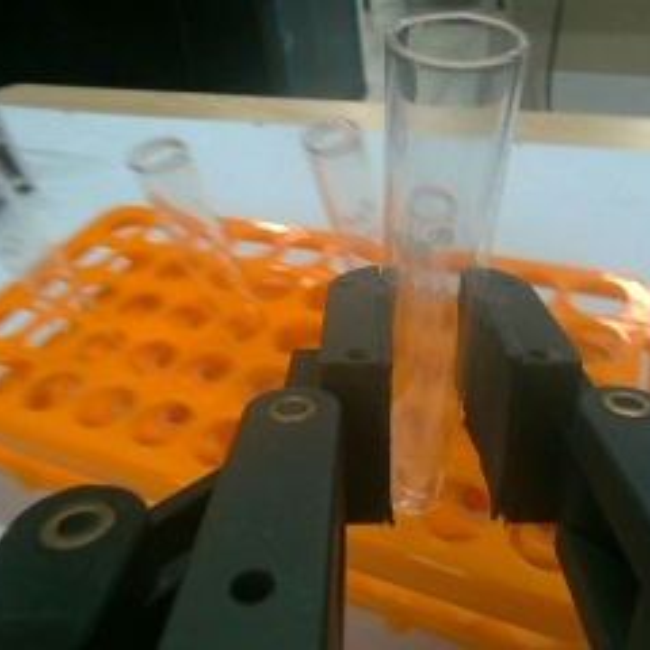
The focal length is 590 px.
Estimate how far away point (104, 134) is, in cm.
47.2
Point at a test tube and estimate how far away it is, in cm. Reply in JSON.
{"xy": [331, 142], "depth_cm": 15.2}
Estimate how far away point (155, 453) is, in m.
0.165
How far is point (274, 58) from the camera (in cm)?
153.7
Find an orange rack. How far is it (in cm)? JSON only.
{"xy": [96, 396], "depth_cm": 18.5}
